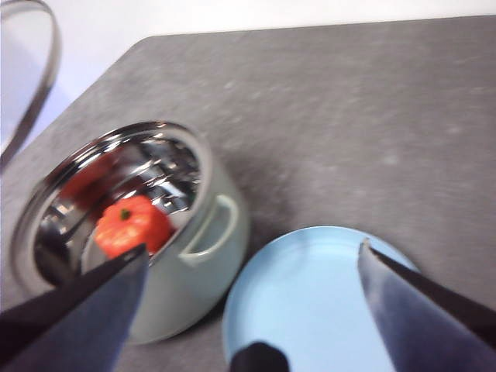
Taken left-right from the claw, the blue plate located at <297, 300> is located 1.8 in to the right.
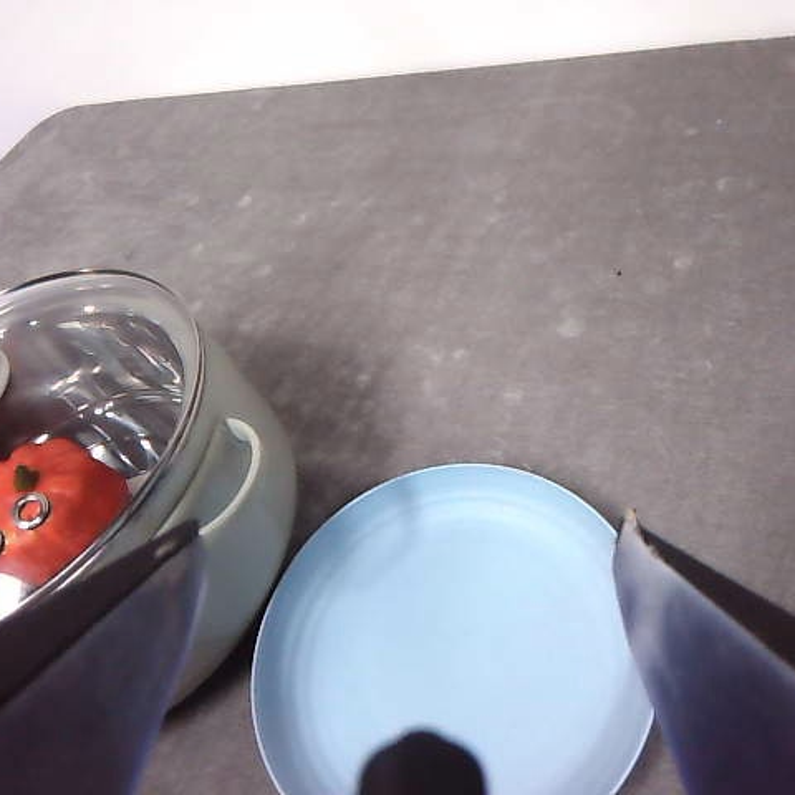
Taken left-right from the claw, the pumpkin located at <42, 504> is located 7.3 in to the left.
